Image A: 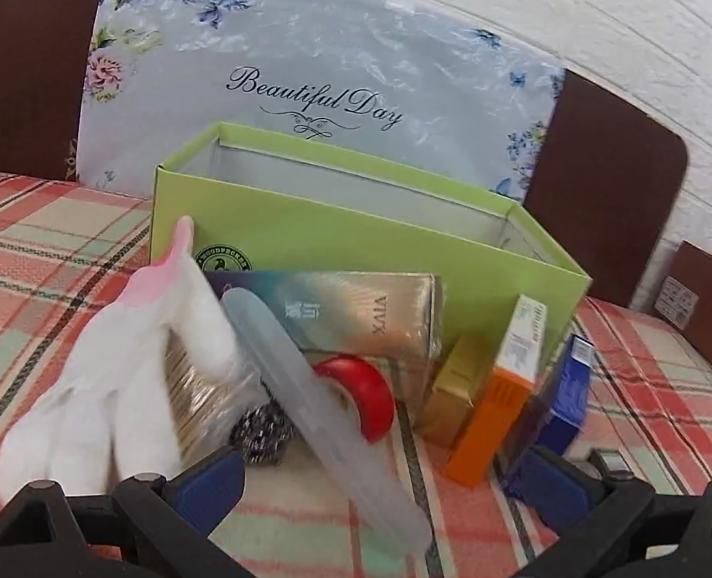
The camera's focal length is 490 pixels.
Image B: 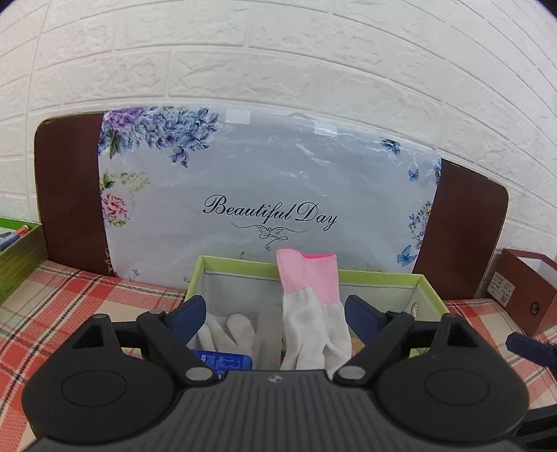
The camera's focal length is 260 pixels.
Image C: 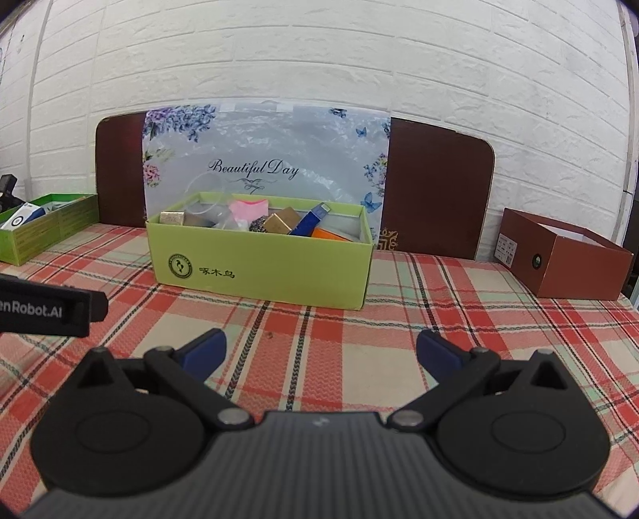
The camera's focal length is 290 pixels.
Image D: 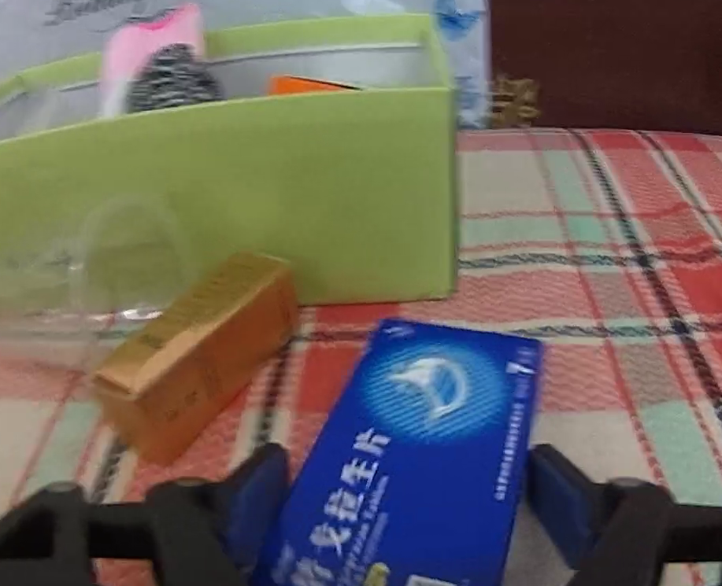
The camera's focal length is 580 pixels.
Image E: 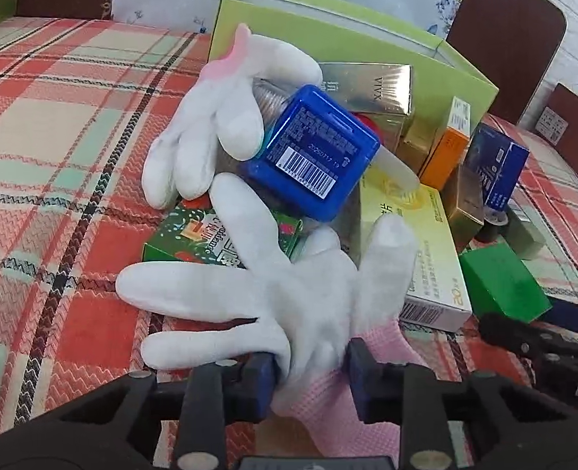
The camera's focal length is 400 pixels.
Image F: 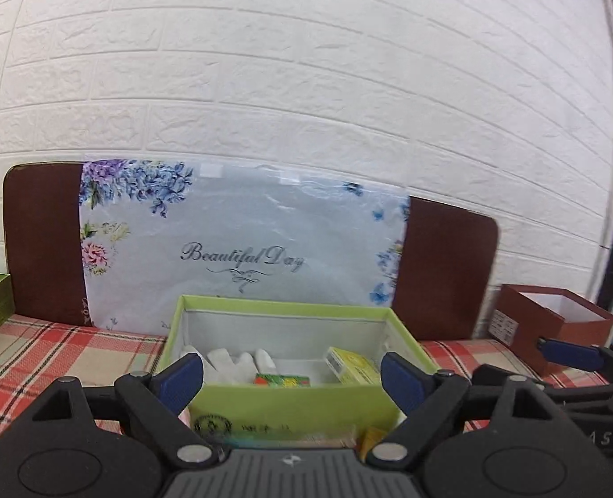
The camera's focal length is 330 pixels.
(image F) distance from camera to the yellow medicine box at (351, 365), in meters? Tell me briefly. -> Its depth is about 0.38 m.
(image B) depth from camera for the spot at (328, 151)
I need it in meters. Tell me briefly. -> Looks like 0.30 m.
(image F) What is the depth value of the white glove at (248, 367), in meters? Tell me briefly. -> Looks like 0.37 m.
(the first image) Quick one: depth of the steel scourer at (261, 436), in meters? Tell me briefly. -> About 0.19 m from the camera.
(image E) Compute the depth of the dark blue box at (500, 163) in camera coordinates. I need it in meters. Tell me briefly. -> Maybe 0.28 m.
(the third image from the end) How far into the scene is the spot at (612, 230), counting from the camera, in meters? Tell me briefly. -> I'd estimate 0.27 m.
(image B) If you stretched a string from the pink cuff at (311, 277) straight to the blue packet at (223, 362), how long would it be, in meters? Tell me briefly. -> That's roughly 0.12 m.
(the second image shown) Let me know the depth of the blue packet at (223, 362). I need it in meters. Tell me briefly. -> Estimated at 0.19 m.
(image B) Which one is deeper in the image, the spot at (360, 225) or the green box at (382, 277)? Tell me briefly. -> Looks like the spot at (360, 225).
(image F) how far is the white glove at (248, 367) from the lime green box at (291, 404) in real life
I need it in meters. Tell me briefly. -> 0.12 m
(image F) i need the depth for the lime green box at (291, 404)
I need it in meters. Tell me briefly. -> The camera is 0.27 m from the lime green box at (291, 404).
